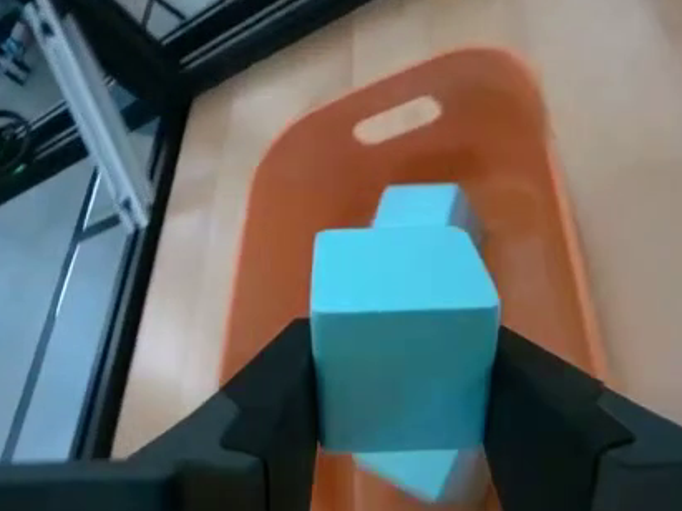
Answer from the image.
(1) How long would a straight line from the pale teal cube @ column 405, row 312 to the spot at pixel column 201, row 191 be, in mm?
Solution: 259 mm
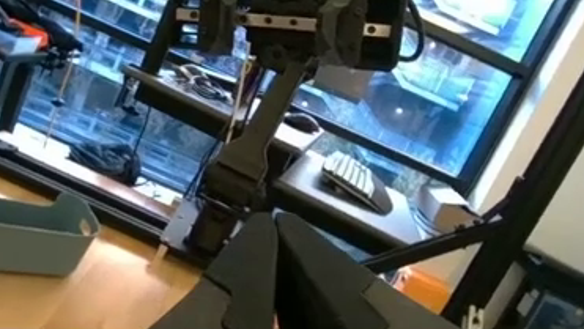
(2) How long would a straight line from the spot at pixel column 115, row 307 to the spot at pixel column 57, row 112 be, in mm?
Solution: 3115 mm
